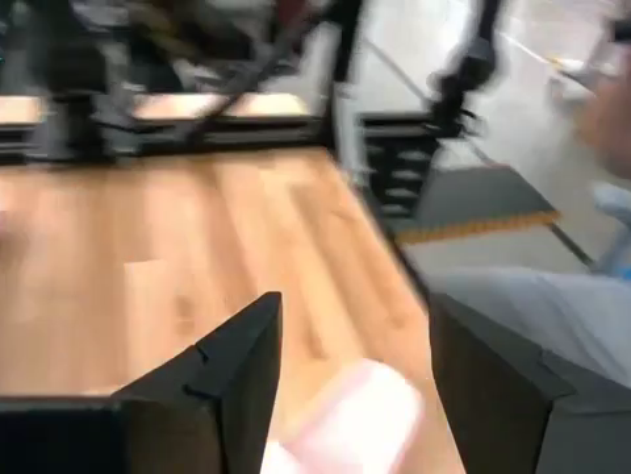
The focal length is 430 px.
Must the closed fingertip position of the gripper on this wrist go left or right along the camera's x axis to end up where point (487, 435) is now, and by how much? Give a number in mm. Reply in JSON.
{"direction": "right", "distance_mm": 18}

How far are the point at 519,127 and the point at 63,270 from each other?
123.84 inches

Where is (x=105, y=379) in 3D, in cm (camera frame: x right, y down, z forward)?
(-19.0, 12.9, 38.6)

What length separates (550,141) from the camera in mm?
2894

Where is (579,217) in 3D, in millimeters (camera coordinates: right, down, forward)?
(1436, -104, 2280)

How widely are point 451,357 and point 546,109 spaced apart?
3.778 meters

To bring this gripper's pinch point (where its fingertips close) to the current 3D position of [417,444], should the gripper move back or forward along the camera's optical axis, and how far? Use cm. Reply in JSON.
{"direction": "forward", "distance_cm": 28.2}

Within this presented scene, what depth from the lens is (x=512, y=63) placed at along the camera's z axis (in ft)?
12.736

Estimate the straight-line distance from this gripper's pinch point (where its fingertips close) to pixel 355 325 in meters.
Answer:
0.377

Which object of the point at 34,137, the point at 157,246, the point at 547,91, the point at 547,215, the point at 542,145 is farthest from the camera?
the point at 547,91

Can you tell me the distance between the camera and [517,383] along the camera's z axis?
0.063m

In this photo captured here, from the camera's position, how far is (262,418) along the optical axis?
86 mm

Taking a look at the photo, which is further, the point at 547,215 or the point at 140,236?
the point at 547,215

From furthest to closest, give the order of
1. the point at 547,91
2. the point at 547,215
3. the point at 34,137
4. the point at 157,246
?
the point at 547,91
the point at 547,215
the point at 34,137
the point at 157,246

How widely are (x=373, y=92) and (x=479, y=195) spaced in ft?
3.467

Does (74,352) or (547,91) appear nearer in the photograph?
(74,352)

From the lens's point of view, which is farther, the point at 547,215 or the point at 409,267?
the point at 547,215

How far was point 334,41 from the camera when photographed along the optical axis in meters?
0.616

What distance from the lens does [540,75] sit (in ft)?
12.298

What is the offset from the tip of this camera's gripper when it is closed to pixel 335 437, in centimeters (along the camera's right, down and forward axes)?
(0.5, 15.0, 24.9)

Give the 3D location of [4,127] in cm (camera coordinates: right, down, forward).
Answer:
(-42.7, -15.1, 58.9)

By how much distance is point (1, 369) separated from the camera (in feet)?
1.238

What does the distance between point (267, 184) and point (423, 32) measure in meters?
3.459

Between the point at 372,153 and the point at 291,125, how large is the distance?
6.17 inches

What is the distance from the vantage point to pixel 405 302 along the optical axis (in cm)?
51.2

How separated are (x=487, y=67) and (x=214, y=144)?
48.0 cm

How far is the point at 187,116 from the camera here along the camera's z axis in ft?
2.235
